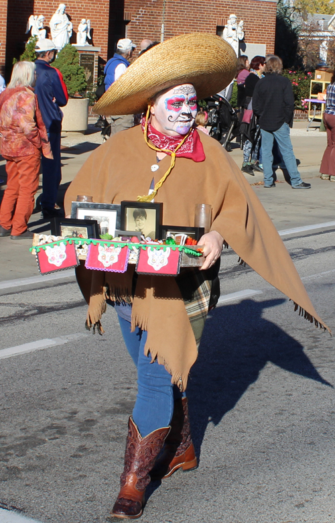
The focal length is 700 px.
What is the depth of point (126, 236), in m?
2.799
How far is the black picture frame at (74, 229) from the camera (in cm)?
280.1
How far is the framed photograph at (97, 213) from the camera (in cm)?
289.6
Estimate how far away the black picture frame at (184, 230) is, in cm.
277.9
